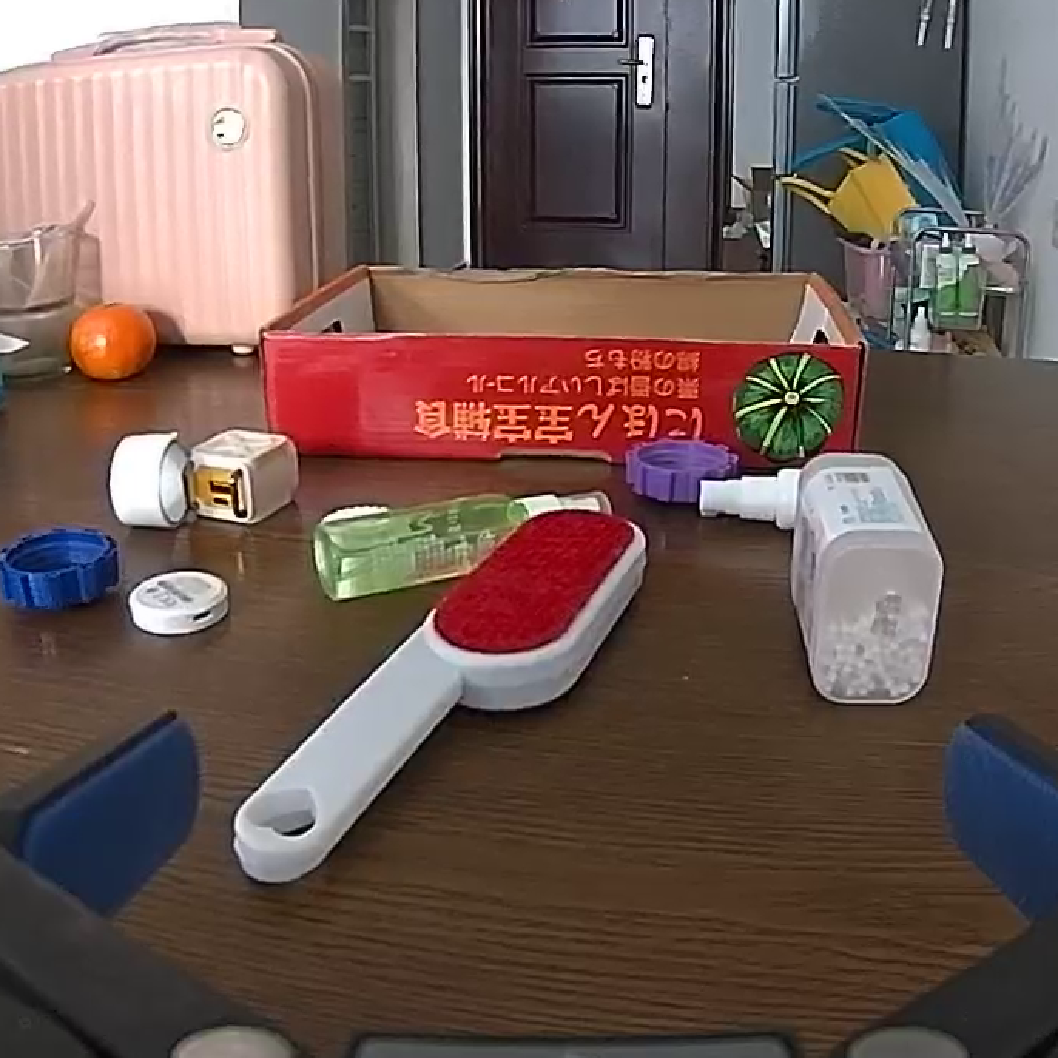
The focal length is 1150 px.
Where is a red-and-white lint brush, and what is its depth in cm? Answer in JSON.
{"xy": [466, 651], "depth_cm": 37.1}
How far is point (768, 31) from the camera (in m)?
4.694
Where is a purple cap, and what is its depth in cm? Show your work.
Pixel: (677, 469)
Opposite edges: (623, 465), (730, 478)
Apparent size = sqrt((730 - 623)**2 + (478 - 465)**2) = 108 px
True size ~ 5.3 cm
Depth = focal length * true size / apparent size = 1150 * 5.3 / 108 = 56.4 cm
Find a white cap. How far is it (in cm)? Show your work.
Pixel: (145, 481)
Opposite edges: (147, 434), (147, 528)
Apparent size = 528 - 434 = 94 px
True size ~ 4.4 cm
Depth = focal length * true size / apparent size = 1150 * 4.4 / 94 = 53.8 cm
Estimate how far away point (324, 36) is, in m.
3.525
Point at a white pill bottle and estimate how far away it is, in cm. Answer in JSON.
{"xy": [862, 597], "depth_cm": 37.0}
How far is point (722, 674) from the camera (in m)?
0.403
